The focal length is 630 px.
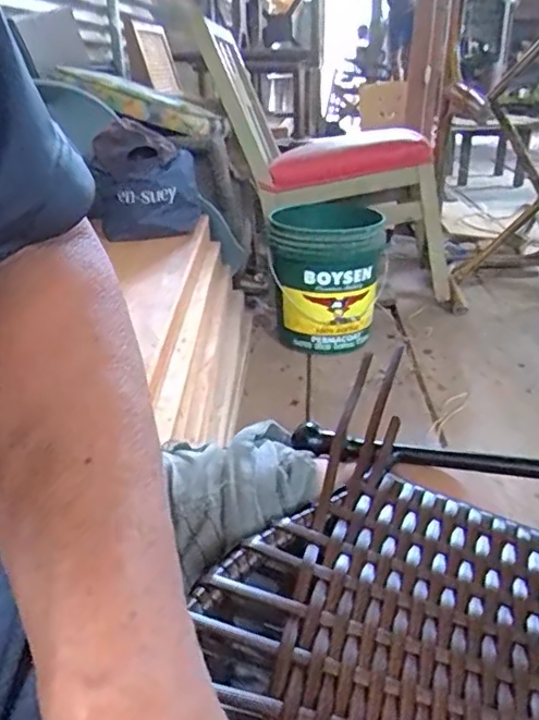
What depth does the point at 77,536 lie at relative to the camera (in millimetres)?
195

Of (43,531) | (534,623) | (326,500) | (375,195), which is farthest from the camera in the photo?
(375,195)

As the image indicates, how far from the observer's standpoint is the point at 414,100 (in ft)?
8.600

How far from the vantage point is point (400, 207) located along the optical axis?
186.4 cm

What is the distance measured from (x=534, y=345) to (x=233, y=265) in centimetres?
79.8

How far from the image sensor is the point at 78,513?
199 millimetres

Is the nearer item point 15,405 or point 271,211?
point 15,405

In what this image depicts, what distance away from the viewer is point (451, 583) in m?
0.340

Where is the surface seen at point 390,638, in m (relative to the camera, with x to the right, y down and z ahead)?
(0.059, 0.135, 0.311)

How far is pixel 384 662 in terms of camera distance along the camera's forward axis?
30.2cm

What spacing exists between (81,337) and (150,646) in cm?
10.6

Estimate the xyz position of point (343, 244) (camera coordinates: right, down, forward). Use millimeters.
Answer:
(174, -272, 1463)

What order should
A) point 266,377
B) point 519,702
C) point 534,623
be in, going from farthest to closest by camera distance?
point 266,377, point 534,623, point 519,702

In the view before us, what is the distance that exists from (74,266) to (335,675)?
218 mm

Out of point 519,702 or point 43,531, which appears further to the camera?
point 519,702

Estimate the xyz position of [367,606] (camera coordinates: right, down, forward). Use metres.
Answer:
(0.050, 0.125, 0.324)

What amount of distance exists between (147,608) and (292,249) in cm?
136.7

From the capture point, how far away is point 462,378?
5.060 feet

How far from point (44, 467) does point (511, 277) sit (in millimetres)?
2145

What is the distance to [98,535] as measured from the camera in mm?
197

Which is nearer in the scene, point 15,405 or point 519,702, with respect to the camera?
point 15,405

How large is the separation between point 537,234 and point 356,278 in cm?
113.4

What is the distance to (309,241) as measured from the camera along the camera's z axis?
148.0 centimetres
